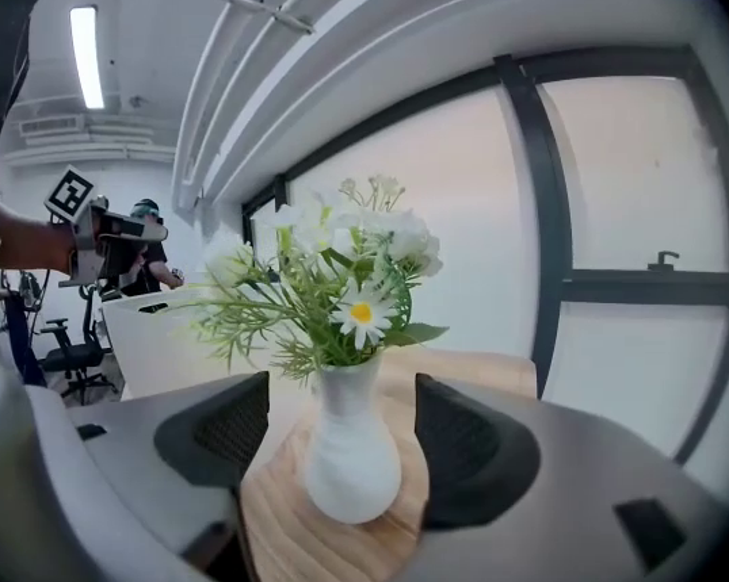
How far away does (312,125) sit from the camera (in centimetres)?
88.2

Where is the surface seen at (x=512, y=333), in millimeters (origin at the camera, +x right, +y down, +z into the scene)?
(592, 174, 739)

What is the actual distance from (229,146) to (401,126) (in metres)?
1.315

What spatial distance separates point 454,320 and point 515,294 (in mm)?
273

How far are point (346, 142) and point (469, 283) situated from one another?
3.330ft

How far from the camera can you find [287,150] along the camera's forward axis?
110.4 cm

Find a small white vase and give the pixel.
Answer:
[348, 448]

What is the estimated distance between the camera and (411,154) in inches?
34.14

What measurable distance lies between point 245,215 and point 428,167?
204.3 centimetres

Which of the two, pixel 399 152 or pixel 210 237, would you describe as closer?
pixel 399 152

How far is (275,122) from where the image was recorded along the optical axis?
3.199 ft

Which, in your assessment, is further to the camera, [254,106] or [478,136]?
[254,106]

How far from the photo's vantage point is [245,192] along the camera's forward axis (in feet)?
5.588

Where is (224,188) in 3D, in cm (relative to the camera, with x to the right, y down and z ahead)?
(-145.9, -107.6, 170.7)

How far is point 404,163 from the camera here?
89.6cm

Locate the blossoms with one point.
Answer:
[343,265]

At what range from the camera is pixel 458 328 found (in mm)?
879

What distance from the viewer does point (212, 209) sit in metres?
2.176

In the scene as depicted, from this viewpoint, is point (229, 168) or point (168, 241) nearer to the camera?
point (229, 168)
